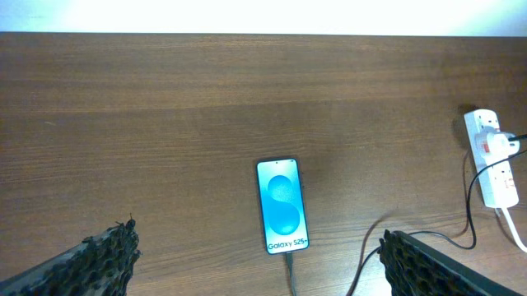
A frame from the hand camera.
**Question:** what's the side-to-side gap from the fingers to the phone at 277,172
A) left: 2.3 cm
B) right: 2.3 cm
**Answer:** B) right: 2.3 cm

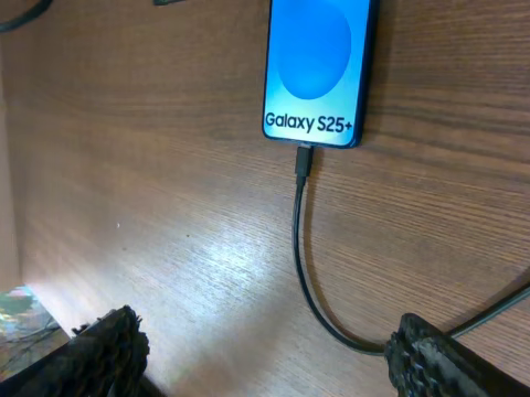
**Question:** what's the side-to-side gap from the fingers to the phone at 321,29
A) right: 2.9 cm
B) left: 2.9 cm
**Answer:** A) right: 2.9 cm

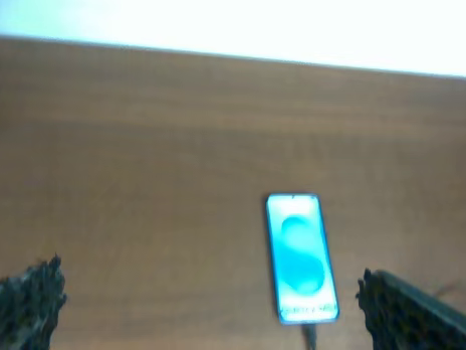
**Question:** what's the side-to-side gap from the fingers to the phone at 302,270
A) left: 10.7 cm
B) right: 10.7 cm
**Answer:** B) right: 10.7 cm

